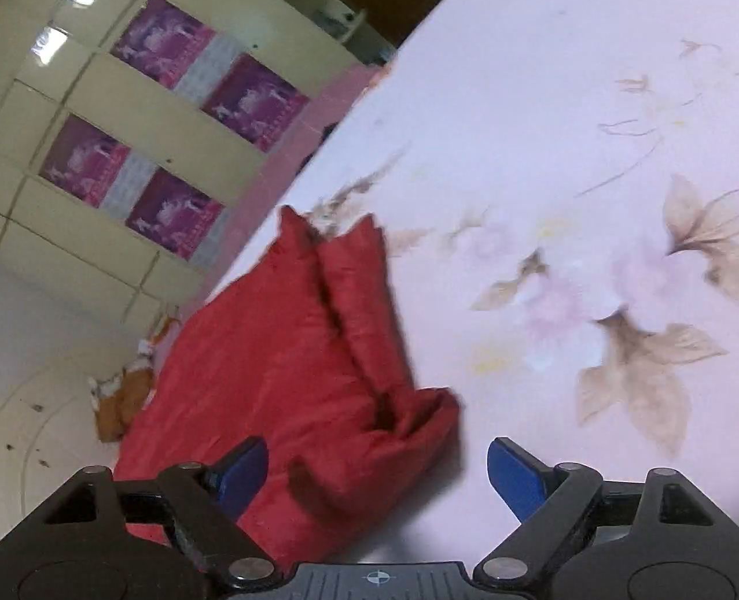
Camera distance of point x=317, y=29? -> 2.00 m
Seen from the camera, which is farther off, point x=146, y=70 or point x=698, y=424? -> point x=146, y=70
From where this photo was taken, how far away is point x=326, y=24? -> 2.34 m
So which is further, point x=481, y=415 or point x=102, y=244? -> point x=102, y=244
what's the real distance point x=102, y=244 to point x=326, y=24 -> 1.89 m
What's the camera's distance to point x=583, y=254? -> 0.18 m
